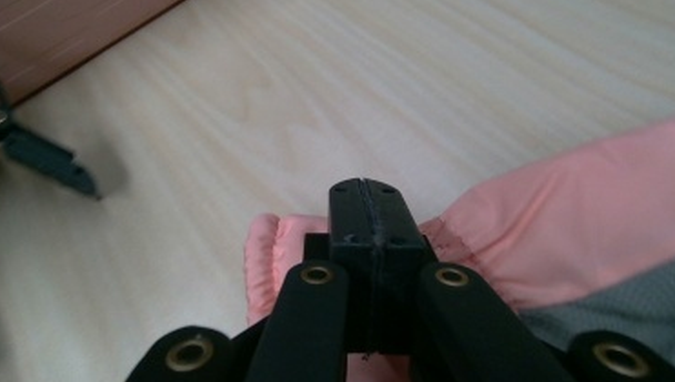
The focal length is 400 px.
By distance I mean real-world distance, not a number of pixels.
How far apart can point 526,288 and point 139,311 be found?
0.144m

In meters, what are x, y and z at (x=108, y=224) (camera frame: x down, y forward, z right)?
(0.016, 0.180, -0.107)

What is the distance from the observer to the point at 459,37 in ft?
0.630

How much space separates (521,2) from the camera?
19.5cm

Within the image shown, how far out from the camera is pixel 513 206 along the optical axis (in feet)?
0.456

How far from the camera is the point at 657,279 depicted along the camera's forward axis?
11.3cm

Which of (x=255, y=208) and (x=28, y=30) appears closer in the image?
(x=255, y=208)

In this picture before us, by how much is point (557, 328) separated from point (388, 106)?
109 millimetres

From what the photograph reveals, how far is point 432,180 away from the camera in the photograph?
16.1 centimetres

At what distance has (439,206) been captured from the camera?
6.09 inches

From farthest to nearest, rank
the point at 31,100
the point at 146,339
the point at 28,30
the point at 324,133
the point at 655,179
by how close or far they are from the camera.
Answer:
the point at 31,100 > the point at 28,30 > the point at 324,133 > the point at 146,339 > the point at 655,179

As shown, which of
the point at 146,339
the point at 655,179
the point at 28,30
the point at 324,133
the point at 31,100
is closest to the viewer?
the point at 655,179

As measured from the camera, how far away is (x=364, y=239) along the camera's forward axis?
8.0 centimetres

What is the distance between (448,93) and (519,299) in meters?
0.095

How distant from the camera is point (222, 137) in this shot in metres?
0.190

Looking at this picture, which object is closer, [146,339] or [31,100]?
[146,339]

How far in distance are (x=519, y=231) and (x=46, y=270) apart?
19.9cm

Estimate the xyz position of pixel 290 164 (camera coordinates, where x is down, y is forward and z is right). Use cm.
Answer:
(-1.2, 17.6, -2.1)

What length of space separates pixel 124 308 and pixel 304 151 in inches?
3.93

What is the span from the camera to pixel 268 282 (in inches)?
4.65

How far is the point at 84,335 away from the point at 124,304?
2.0 centimetres

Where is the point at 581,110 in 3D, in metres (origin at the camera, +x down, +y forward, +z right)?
(-0.033, 0.165, 0.100)

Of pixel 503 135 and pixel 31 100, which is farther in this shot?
pixel 31 100
